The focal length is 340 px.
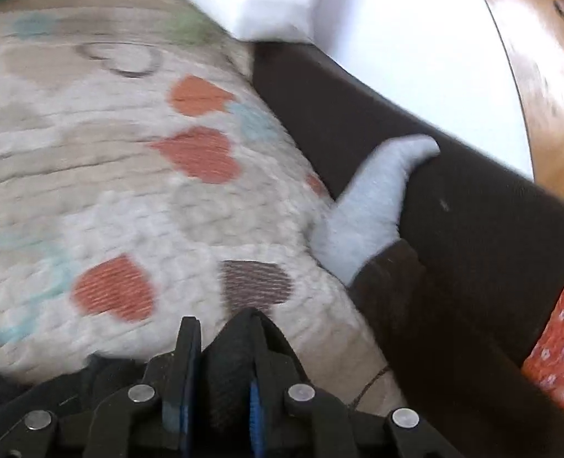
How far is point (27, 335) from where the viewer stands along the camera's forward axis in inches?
6.73

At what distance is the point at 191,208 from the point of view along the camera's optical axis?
1.019ft

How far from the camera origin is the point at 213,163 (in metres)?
0.355

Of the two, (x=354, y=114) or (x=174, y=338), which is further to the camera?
(x=354, y=114)

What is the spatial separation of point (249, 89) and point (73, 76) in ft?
0.911

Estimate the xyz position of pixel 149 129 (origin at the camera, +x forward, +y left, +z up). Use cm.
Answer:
(32.9, 13.6, 10.6)

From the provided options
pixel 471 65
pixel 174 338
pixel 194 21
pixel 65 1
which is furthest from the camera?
pixel 194 21

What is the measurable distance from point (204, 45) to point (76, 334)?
1.675 ft

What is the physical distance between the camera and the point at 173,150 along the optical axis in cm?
33.2

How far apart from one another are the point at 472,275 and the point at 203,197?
31.6 centimetres

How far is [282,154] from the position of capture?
1.461 feet

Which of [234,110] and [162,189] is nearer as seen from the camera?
[162,189]

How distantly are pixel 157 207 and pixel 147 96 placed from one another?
0.157 m

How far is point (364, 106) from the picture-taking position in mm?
445

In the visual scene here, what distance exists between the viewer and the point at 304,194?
42.3 centimetres

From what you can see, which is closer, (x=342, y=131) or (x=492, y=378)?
(x=492, y=378)

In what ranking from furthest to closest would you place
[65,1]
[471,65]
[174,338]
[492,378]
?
[471,65] > [65,1] > [492,378] > [174,338]

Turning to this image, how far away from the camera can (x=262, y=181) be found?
0.382m

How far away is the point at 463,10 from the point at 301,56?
28.3 centimetres

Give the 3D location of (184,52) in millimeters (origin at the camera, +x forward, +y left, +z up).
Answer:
(462, 141, 278)

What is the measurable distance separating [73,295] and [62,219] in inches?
2.62

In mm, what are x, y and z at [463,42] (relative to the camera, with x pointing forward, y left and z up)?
(409, -291, 280)

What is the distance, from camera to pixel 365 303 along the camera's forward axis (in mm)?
356
